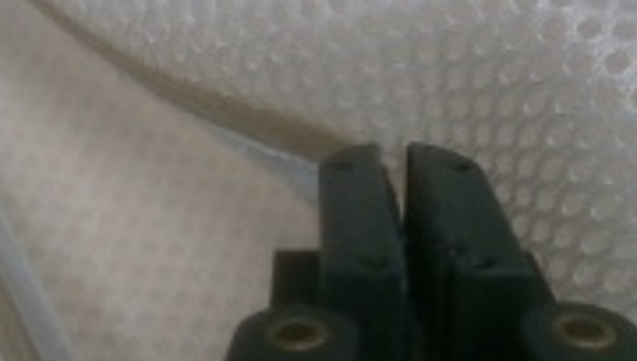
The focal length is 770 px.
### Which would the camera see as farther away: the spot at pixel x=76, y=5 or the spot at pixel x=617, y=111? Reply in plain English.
It's the spot at pixel x=76, y=5.

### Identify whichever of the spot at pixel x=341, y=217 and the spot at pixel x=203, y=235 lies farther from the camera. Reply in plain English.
The spot at pixel x=203, y=235 sits farther back.

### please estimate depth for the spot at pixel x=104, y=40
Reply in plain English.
About 6.1 inches from the camera.

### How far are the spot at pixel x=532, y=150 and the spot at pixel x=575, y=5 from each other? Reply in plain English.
It's about 1.0 inches.

